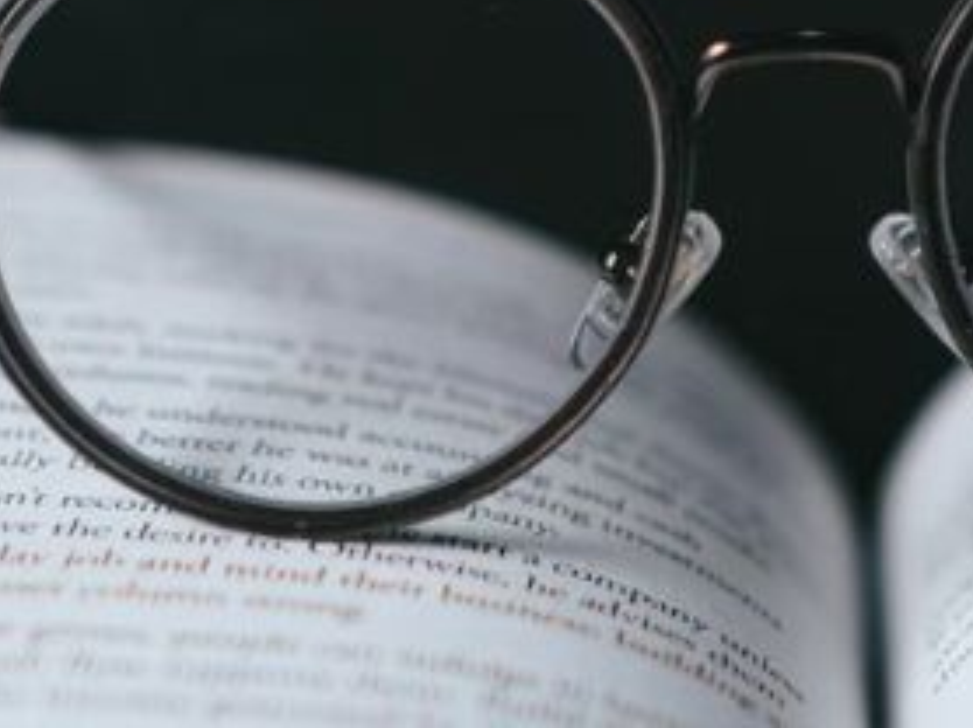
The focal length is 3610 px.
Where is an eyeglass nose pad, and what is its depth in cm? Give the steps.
Pixel: (624, 281)
Opposite edges: (565, 348), (715, 222)
Span in pixels = sqrt((715 - 565)^2 + (348 - 222)^2) = 196 px
Physical span: about 1.5 cm
Depth = focal length * physical span / span in pixels = 3610 * 1.5 / 196 = 27.6 cm
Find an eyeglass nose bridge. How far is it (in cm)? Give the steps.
Pixel: (803, 57)
Opposite edges: (701, 57), (908, 57)
Span in pixels = 908 - 701 = 207 px
Physical span: about 1.5 cm
Depth = focal length * physical span / span in pixels = 3610 * 1.5 / 207 = 26.2 cm
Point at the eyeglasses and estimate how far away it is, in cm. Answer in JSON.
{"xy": [516, 117], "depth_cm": 29.7}
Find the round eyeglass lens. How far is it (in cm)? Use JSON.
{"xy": [313, 197], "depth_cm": 29.9}
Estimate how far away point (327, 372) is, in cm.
27.7
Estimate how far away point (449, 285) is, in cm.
29.2
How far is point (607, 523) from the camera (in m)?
0.266
